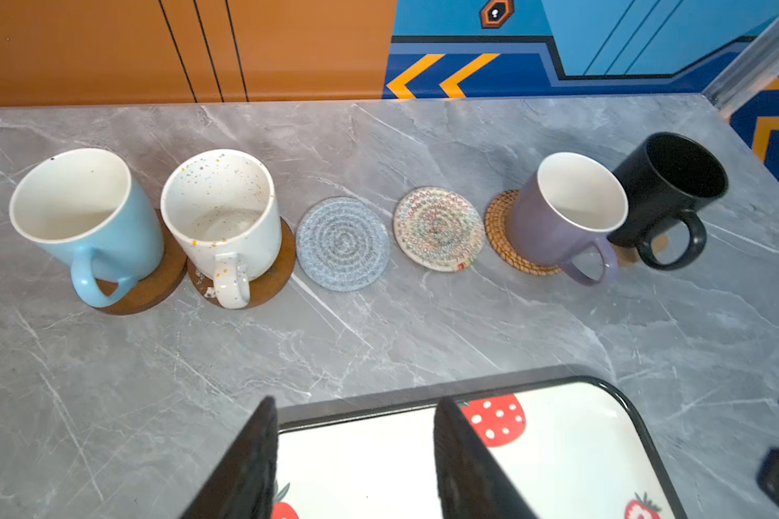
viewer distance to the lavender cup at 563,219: 32.4 centimeters.
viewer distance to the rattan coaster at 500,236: 41.2 centimeters.
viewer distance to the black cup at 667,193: 34.4 centimeters.
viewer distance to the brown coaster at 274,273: 36.1 centimeters.
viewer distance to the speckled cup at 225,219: 37.4 centimeters.
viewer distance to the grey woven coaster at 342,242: 39.0 centimeters.
